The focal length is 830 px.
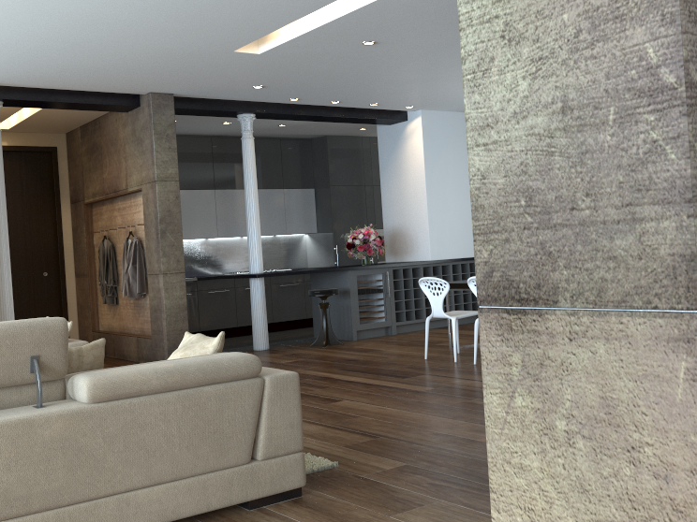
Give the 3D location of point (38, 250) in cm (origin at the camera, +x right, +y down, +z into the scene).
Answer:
(-415, -15, 1119)

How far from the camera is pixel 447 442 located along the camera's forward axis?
478 cm

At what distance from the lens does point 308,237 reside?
13674mm

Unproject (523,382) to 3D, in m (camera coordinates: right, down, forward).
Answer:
(0.35, 0.24, 1.65)

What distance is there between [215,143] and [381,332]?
393 cm

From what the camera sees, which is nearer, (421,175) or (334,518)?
(334,518)

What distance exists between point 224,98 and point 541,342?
27.7ft

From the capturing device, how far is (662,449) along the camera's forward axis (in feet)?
4.59

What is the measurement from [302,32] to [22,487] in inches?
190

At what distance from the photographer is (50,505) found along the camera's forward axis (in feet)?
10.6

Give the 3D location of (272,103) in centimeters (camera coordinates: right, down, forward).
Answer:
(-94, -194, 1021)

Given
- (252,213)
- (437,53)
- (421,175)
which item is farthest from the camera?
(421,175)

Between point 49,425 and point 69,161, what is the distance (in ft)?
28.5

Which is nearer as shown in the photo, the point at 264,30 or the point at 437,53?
the point at 264,30

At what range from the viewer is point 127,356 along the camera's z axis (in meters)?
9.95

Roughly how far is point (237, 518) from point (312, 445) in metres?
1.31

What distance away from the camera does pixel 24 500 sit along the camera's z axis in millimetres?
3175

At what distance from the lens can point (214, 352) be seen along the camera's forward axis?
4.17m

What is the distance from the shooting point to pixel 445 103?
10.9 meters

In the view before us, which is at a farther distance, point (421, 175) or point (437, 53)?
point (421, 175)

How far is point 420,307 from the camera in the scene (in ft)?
37.0

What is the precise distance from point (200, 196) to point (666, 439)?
11243 millimetres

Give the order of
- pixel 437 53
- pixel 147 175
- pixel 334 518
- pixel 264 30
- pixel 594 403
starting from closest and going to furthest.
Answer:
pixel 594 403 < pixel 334 518 < pixel 264 30 < pixel 437 53 < pixel 147 175
